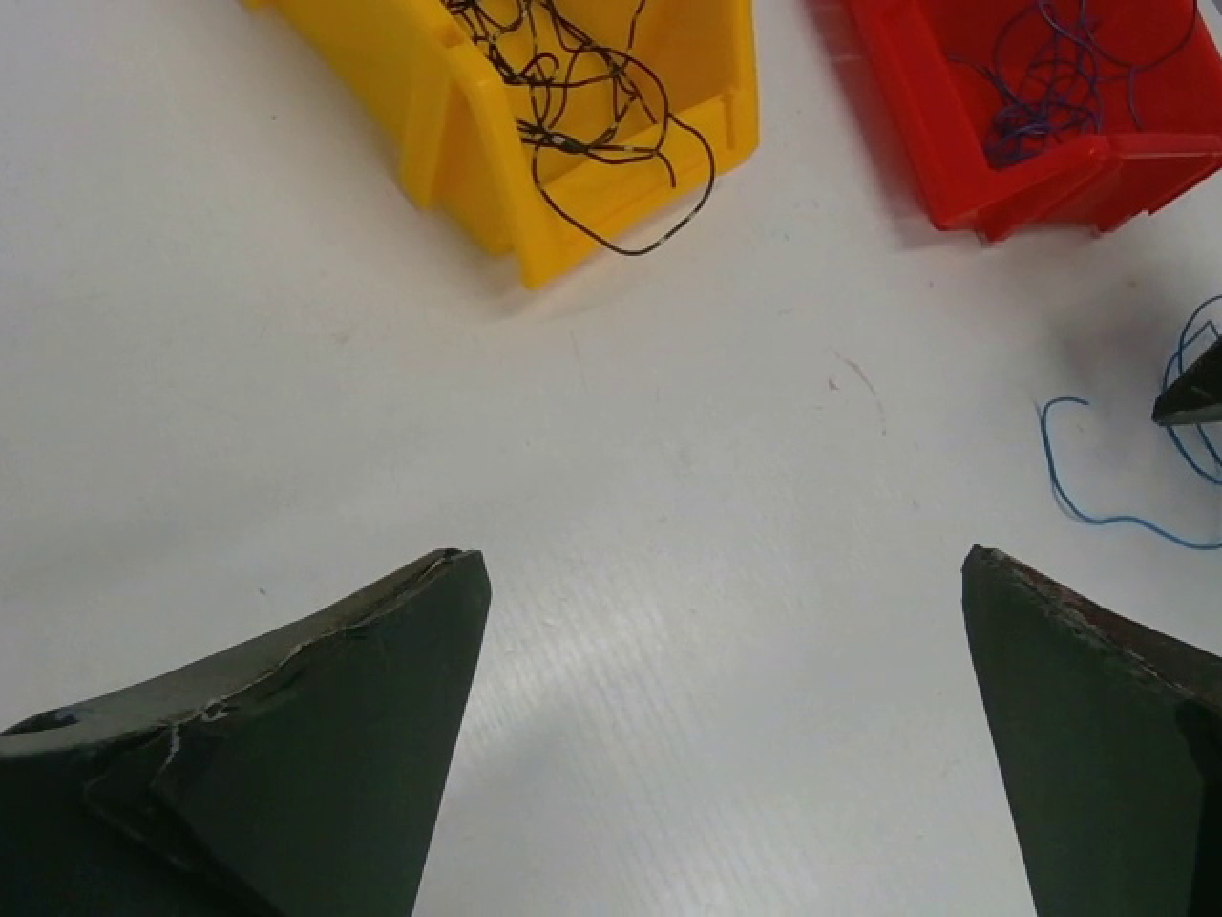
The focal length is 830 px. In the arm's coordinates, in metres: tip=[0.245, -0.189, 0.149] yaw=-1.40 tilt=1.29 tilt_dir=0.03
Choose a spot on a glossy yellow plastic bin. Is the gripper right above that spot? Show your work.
Glossy yellow plastic bin: at (394, 42)
Spot straight below the gripper: (549, 665)
Offset right in the image ≈ -0.075 m
Offset up in the image ≈ 0.166 m
Image right, in the arm's axes = (cos(yaw), sin(yaw)) = (cos(-1.40), sin(-1.40)) = (0.170, -0.985)
Image up, in the arm's axes = (-sin(yaw), cos(yaw)) = (0.985, 0.170)
Move = offset right × image right + offset up × image up = -0.075 × (0.170, -0.985) + 0.166 × (0.985, 0.170) = (0.151, 0.102) m
Goal = tip + move = (0.245, -0.189) + (0.151, 0.102) = (0.396, -0.087) m
Length of the move = √(0.151² + 0.102²) = 0.182 m
Lined up (within 0.02 m)? 0.182 ≥ 0.02, so no
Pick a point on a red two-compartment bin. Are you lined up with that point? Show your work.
Red two-compartment bin: at (1108, 172)
Spot straight below the gripper: (549, 665)
Offset right in the image ≈ 0.205 m
Offset up in the image ≈ 0.210 m
Image right, in the arm's axes = (cos(yaw), sin(yaw)) = (cos(-1.40), sin(-1.40)) = (0.170, -0.985)
Image up, in the arm's axes = (-sin(yaw), cos(yaw)) = (0.985, 0.170)
Move = offset right × image right + offset up × image up = 0.205 × (0.170, -0.985) + 0.210 × (0.985, 0.170) = (0.242, -0.166) m
Goal = tip + move = (0.245, -0.189) + (0.242, -0.166) = (0.487, -0.355) m
Length of the move = √(0.242² + (-0.166)²) = 0.293 m
Lined up (within 0.02 m)? 0.293 ≥ 0.02, so no
